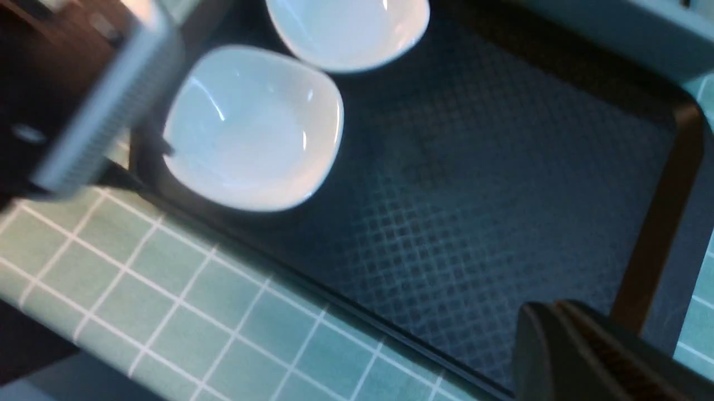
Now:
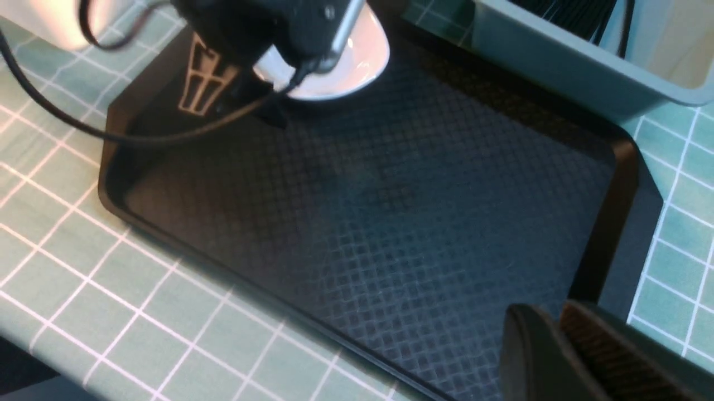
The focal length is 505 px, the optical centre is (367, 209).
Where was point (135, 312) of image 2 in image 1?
[175, 301]
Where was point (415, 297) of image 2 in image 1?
[460, 281]
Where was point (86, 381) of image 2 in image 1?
[131, 371]
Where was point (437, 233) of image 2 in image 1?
[483, 211]
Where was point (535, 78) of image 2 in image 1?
[591, 35]
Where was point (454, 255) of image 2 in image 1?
[502, 235]
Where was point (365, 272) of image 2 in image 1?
[408, 255]
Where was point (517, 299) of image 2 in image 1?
[569, 281]
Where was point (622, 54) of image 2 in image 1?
[686, 3]
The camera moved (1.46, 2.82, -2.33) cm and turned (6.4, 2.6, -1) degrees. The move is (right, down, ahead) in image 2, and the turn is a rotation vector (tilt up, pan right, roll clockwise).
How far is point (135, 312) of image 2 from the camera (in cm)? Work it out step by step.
Same point in image 1: (175, 301)
Lens distortion: small
Corrected for the turn = (175, 301) rotated by (-6.4, -2.6, 1) degrees = (140, 359)
Shift in y = 359 - 312 = 47 px
Pixels from centre = 359 - 209 = 150 px
Depth = (focal length × move down - pixels from centre × move ahead) / shift = (505 × 2.82 - 150 × (-2.33)) / 47 = (1424.1 - (-349.5)) / 47 = 1773.6 / 47 = 37.7 cm
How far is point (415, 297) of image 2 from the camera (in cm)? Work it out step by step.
Same point in image 1: (460, 281)
Lens distortion: small
Corrected for the turn = (460, 281) rotated by (-6.4, -2.6, 1) degrees = (437, 340)
Shift in y = 340 - 297 = 43 px
Pixels from centre = 340 - 209 = 131 px
Depth = (focal length × move down - pixels from centre × move ahead) / shift = (505 × 2.82 - 131 × (-2.33)) / 43 = (1424.1 - (-305.23)) / 43 = 1729.33 / 43 = 40.2 cm
